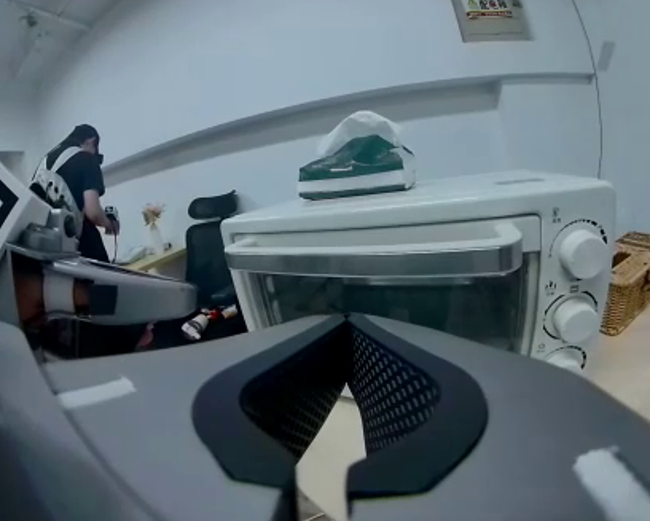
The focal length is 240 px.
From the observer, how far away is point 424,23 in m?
0.77

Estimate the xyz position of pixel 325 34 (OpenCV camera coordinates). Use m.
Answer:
(-0.026, -1.151, 0.898)

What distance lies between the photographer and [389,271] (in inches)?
6.93

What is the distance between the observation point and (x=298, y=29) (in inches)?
36.03

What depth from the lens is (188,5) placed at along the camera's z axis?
95.9 cm

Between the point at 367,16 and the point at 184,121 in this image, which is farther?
the point at 184,121

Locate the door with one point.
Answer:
(389,300)

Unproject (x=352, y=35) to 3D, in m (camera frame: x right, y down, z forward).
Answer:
(0.117, -1.121, 0.874)

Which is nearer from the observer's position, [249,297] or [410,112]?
[249,297]

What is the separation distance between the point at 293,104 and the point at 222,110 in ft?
1.52

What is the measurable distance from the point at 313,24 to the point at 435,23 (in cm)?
66.4

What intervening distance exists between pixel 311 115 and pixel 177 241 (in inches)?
52.44

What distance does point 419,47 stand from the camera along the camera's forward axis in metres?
0.82

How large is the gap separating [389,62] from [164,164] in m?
1.67

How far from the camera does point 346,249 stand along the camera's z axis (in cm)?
19.1

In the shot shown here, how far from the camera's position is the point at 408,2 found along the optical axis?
0.74 meters

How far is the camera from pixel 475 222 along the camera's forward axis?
17.3 centimetres

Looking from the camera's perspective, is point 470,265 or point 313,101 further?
point 313,101

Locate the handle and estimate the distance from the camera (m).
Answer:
(375, 260), 0.178 m
